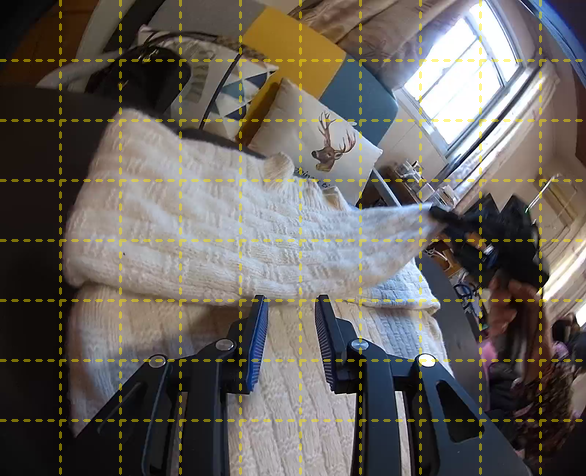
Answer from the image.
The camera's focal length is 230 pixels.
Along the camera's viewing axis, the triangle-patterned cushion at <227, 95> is 54.9 cm out.
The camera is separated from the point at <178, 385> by 6.3 cm.
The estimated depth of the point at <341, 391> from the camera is 6.9 cm.
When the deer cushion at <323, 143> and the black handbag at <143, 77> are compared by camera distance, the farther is the deer cushion.
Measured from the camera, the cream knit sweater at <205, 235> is 15.9 cm away.
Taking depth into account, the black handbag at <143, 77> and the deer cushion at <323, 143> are 61.6 cm apart.
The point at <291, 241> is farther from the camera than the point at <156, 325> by 10.8 cm.
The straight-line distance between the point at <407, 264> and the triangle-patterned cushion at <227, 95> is 65.1 cm.
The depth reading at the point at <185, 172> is 17.8 cm.
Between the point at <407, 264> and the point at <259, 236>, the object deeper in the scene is the point at <407, 264>.
